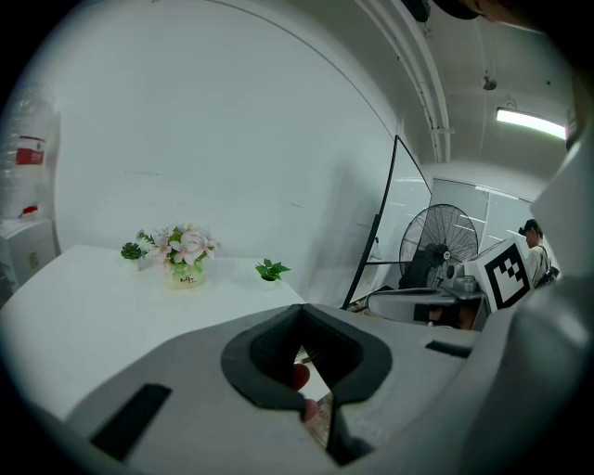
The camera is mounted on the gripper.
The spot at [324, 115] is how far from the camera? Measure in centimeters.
Seen from the camera, the spot at [324, 115] lies at a depth of 73.1 centimeters.
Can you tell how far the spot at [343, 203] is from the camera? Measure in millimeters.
The range from the camera to the spot at [343, 203] is 1042 millimeters.
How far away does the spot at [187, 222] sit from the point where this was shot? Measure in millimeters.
The spot at [187, 222] sits 504 millimeters from the camera.
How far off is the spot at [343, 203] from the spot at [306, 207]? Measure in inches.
The distance from the spot at [306, 207] to the spot at [343, 203] is 14.4 inches.
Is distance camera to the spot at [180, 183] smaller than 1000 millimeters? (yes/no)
yes
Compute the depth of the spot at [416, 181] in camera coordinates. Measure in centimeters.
Looking through the camera, the spot at [416, 181] is about 103.3 centimeters away.
